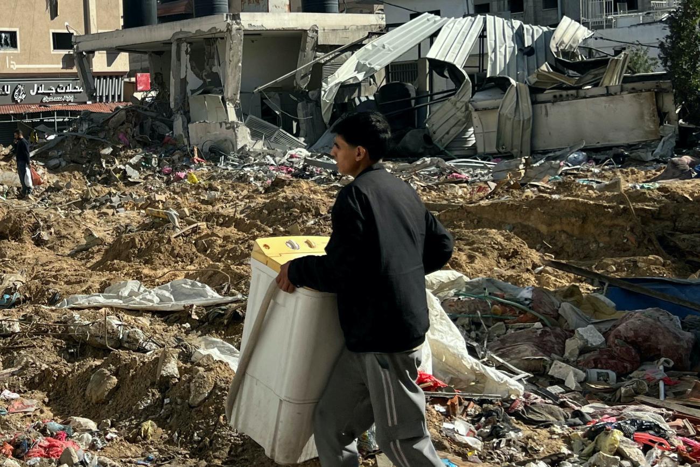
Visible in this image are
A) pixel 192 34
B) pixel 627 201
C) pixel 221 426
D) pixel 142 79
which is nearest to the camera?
pixel 221 426

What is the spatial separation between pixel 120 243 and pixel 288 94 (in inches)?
489

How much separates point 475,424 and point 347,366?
1.43 m

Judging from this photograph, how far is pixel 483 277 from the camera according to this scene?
6633mm

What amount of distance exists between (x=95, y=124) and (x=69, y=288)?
1573 cm

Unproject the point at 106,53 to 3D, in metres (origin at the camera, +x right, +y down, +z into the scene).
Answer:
(-11.20, -8.31, 37.84)

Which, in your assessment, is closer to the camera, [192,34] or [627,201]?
[627,201]

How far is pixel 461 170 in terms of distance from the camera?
14.4 metres

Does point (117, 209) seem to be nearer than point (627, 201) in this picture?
No

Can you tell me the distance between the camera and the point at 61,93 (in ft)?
116

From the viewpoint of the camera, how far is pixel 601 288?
21.5ft

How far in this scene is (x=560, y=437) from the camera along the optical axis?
4023mm

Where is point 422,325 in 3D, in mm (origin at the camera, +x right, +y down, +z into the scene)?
(252, 321, 2863)

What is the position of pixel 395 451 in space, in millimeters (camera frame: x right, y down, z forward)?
(158, 757, 2857)

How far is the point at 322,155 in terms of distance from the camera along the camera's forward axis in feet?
58.6

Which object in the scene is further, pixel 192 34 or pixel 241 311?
pixel 192 34

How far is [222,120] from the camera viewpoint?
2016 cm

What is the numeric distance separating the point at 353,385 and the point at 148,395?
6.22 feet

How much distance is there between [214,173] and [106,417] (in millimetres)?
12689

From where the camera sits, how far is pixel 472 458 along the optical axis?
3.80m

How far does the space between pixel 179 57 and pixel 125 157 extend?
3.67 meters

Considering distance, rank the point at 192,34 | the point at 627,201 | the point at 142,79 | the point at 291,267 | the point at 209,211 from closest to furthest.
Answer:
the point at 291,267, the point at 627,201, the point at 209,211, the point at 192,34, the point at 142,79

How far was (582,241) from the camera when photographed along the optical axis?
358 inches
